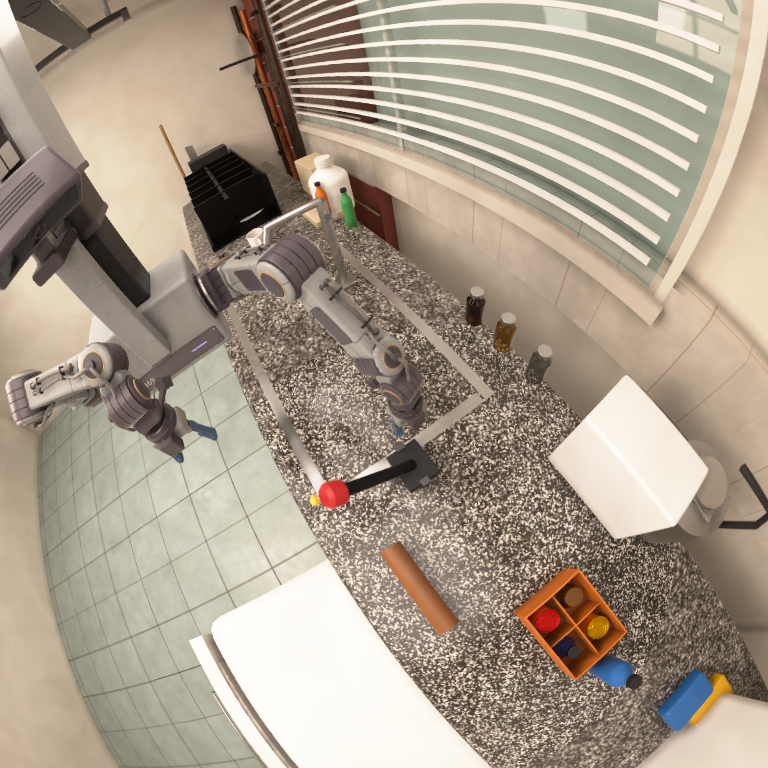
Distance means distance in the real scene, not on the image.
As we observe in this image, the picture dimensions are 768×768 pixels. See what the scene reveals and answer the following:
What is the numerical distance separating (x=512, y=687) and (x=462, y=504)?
503mm

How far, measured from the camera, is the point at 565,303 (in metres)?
0.951

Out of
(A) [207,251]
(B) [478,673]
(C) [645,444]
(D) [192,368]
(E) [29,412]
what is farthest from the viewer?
(D) [192,368]

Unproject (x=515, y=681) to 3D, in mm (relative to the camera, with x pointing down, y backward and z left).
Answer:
(700, -517, -309)

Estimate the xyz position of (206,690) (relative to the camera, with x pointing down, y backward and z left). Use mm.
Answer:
(1819, -1170, 1053)

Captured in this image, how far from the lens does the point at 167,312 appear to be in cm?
57.3

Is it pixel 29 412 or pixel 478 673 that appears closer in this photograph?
pixel 29 412

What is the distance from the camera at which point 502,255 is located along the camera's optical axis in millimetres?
1092

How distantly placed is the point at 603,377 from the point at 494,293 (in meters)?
0.624

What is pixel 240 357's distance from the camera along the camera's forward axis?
1.105m

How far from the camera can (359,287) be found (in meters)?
1.183

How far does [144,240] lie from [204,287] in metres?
2.408

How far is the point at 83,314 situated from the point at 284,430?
9.139 feet

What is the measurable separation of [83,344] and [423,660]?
140.02 inches

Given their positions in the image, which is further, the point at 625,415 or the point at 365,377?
the point at 365,377

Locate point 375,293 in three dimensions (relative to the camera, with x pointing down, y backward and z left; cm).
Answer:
(-32.2, -115.6, 3.0)

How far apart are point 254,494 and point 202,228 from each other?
1.662m

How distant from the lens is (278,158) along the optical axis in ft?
7.519

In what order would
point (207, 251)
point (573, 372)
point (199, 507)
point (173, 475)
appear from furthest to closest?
1. point (173, 475)
2. point (199, 507)
3. point (207, 251)
4. point (573, 372)

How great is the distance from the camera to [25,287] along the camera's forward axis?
1.520 meters

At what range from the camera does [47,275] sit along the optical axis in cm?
28.4

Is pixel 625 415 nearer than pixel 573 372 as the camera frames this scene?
Yes

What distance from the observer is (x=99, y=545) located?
1685mm
